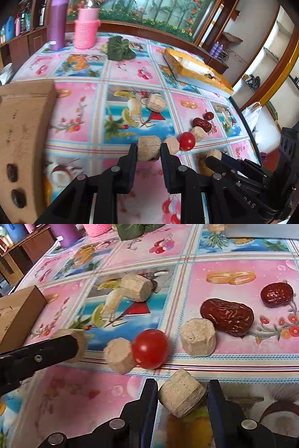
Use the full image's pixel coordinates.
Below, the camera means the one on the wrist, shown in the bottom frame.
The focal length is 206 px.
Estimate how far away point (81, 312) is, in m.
0.243
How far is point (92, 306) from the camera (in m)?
0.243
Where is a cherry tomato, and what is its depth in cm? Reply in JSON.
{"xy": [150, 348], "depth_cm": 14.8}
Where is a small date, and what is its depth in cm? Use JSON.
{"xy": [277, 294], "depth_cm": 16.4}
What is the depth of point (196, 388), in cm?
10.8
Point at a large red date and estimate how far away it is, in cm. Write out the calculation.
Position in the image: (227, 316)
Edges: (221, 331), (231, 301)
Span in pixels = sqrt((231 - 221)**2 + (331 - 301)**2) = 32 px
Actual span ~ 2.5 cm
Depth = focal length * actual span / span in pixels = 206 * 2.5 / 32 = 16.1 cm
